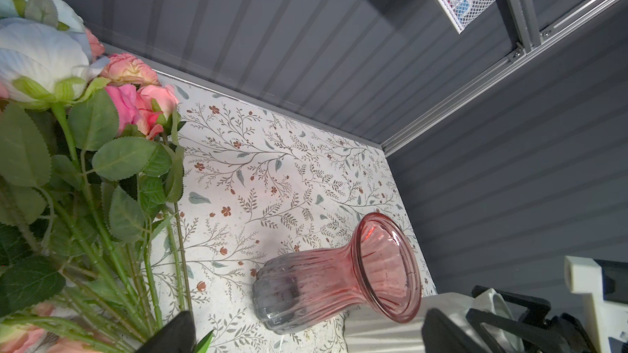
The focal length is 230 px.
1. Work out how far the gripper fingertips are from the tall coral rose @ 126,69. Reply in plain English.
38.2 centimetres, roughly.
2. Work out how far the gripper fingertips are from the pink vase @ 307,285. Reply in plain English.
18.6 centimetres, roughly.
3. Work out how far the gripper fingertips are from the stem @ 56,107. Reply in plain English.
27.3 centimetres, roughly.
